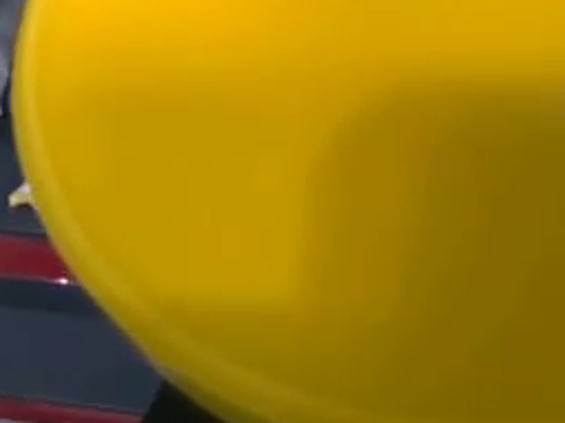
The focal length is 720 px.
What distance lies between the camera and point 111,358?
107.3cm

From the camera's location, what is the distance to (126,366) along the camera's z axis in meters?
1.067

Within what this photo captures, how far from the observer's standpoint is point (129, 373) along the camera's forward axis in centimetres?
106.5

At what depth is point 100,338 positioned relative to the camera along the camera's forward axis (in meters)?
1.083
